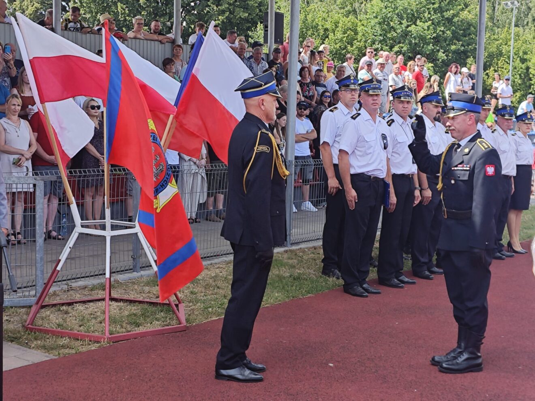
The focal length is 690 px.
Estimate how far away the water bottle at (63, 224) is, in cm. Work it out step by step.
Edges: (64, 213), (62, 235)
Real span ~ 22.9 cm
Span in the image = sqrt((64 - 62)**2 + (235 - 213)**2) = 22 px
Depth = focal length * real span / span in the image = 690 * 22.9 / 22 = 718.2 cm
